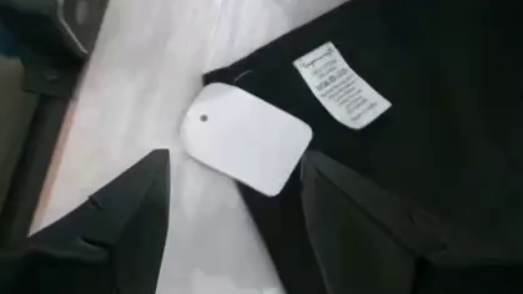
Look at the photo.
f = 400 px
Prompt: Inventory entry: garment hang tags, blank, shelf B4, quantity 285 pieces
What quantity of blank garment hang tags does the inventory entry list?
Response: The entry lists 285 pieces.

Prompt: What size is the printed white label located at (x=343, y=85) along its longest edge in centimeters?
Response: 4.6

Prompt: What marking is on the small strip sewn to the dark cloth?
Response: It has several lines of small dark printed text.

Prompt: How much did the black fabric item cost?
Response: The photo doesn't show what it cost, so I can't tell.

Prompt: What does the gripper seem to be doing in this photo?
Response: Handling a tagged piece of fabric

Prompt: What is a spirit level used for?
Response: It is used to check whether a surface is perfectly horizontal or vertical.

